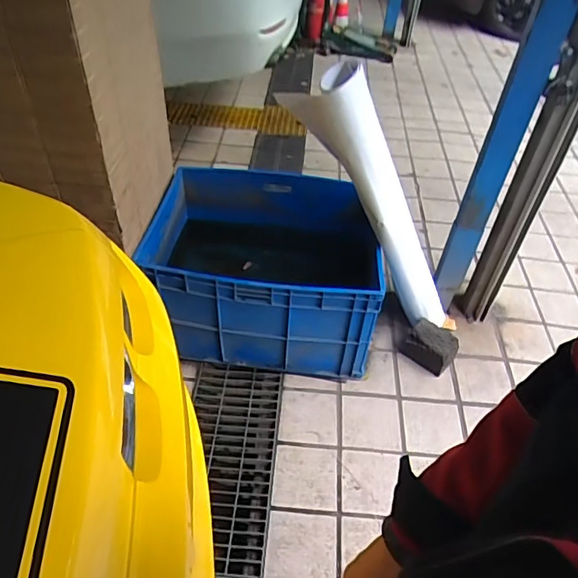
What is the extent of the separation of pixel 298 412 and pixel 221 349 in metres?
0.363

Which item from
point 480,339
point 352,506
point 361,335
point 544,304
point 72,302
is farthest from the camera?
point 544,304

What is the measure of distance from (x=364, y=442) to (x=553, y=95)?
3.982ft

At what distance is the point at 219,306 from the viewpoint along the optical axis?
5.540ft

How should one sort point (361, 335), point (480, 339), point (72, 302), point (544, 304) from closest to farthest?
point (72, 302), point (361, 335), point (480, 339), point (544, 304)

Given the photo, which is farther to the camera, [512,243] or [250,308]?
[512,243]

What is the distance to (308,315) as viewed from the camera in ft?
5.366

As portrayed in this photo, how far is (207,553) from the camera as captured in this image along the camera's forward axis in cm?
93.7

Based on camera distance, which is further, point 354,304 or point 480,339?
point 480,339

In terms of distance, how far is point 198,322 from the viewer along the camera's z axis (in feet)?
5.805

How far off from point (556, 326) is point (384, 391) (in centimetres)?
87.8

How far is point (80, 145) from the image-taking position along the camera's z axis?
1.402m

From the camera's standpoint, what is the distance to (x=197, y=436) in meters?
1.034

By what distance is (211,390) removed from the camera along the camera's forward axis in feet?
6.127

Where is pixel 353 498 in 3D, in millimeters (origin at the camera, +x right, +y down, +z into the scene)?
(200, 648, 1559)

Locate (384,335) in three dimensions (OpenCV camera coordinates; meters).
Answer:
(0.382, 0.187, 2.026)

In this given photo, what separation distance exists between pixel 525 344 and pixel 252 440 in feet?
3.842

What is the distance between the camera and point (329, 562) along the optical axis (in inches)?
56.23

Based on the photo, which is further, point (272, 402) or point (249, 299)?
point (272, 402)

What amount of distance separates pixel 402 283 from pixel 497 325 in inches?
18.61

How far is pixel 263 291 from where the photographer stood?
1.575 m

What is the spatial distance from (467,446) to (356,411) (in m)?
1.331

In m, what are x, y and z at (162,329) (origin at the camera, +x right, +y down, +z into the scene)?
(-0.253, 0.081, 1.005)
